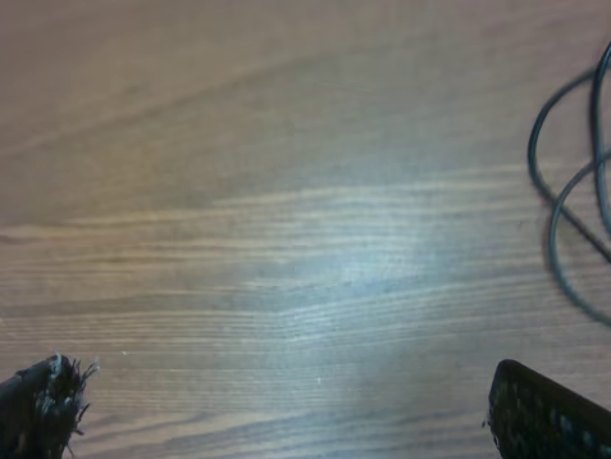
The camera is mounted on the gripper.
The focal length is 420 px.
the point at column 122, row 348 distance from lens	33 cm
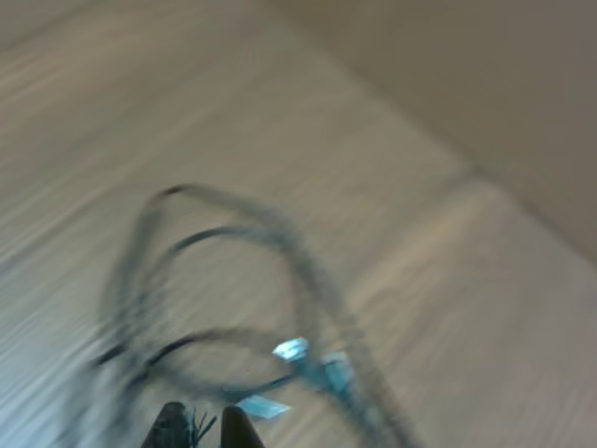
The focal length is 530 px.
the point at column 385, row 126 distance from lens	54 cm
